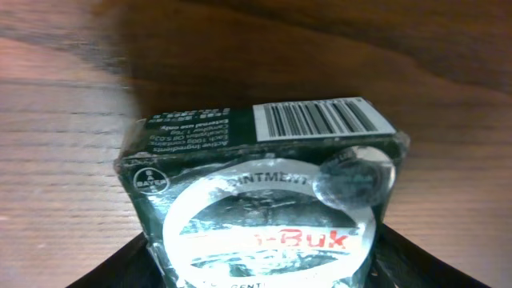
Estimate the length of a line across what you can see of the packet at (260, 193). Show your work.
Physical size ≈ 6.1 cm
Opposite edges: (130, 197), (389, 191)
Apparent size = √((389 - 130)² + (197 - 191)²) = 259 px
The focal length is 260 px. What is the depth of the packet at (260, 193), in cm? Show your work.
Depth = focal length × physical size / apparent size = 260 × 6.1 / 259 = 6.1 cm
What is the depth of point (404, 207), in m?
0.100
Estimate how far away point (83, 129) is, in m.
0.076
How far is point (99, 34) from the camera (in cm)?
6.2
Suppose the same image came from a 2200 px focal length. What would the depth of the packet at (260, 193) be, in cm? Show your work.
Depth = focal length × physical size / apparent size = 2200 × 6.1 / 259 = 51.8 cm
